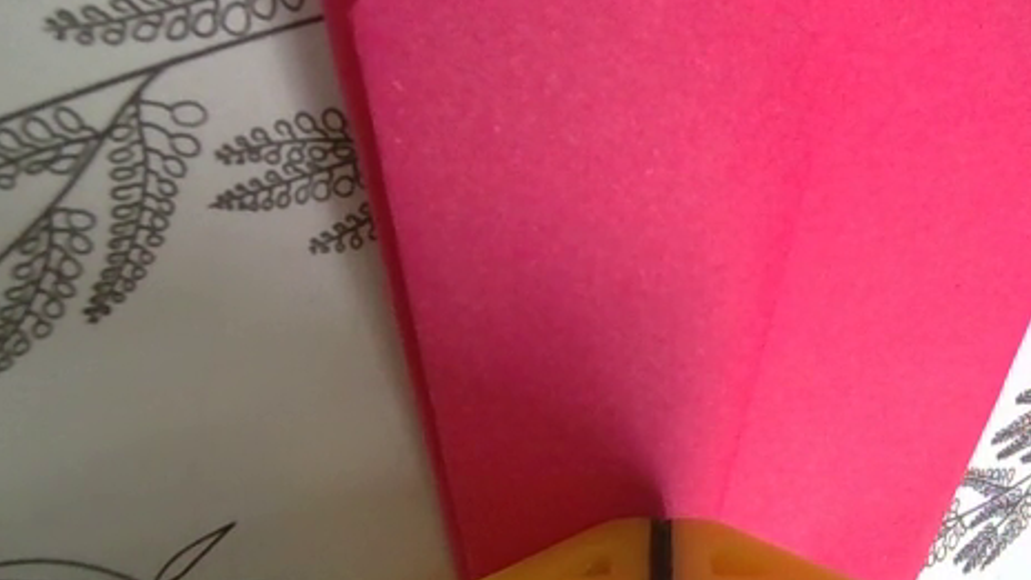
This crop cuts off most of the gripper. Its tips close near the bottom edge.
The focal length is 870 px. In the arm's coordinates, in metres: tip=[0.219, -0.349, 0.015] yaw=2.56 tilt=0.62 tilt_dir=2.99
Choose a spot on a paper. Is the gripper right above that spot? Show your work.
Paper: at (703, 156)
Where the gripper would land: (647, 552)
Error right in the picture ≈ 0.005 m
Error up in the picture ≈ 0.044 m
Picture right, in the arm's axes = (cos(yaw), sin(yaw)) = (cos(2.56), sin(2.56)) = (-0.836, 0.549)
Picture up, in the arm's axes = (-sin(yaw), cos(yaw)) = (-0.549, -0.836)
Move = error right × picture right + error up × picture up = 0.005 × (-0.836, 0.549) + 0.044 × (-0.549, -0.836) = (-0.028, -0.034) m
Target = tip + move = (0.219, -0.349) + (-0.028, -0.034) = (0.191, -0.383) m
Length of the move = √((-0.028)² + (-0.034)²) = 0.044 m
Lined up (within 0.02 m)? 0.044 ≥ 0.02, so no
